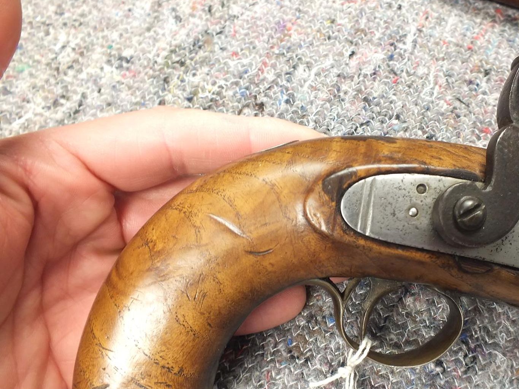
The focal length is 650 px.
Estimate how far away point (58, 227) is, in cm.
20.6
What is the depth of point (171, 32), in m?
0.27
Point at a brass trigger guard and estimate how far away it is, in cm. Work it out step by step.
Position in the image: (368, 308)
Edges: (305, 283), (451, 344)
Apparent span = sqrt((451 - 305)**2 + (344 - 283)**2) = 158 px
Real span ~ 4.9 cm
Distance from the camera = focal length * real span / apparent span = 650 * 4.9 / 158 = 20.2 cm
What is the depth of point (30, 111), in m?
0.26
